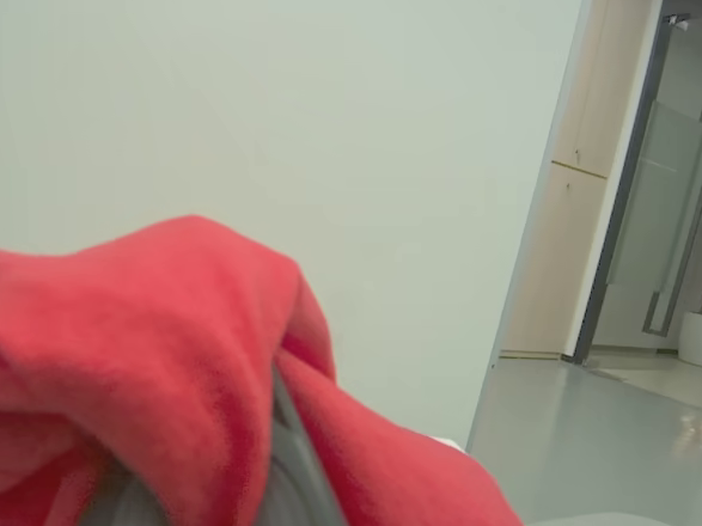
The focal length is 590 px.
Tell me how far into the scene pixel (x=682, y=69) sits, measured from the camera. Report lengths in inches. Maybe 176.2 inches.
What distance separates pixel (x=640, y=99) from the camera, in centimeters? It's 432.3 centimeters away.
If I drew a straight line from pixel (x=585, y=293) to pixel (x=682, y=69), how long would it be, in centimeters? That's roughly 157.1 centimeters.
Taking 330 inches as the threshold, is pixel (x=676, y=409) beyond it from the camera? No.
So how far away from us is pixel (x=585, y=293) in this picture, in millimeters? It's 4400 millimeters away.
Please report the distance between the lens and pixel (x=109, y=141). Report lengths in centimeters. Looks like 62.9 centimeters.
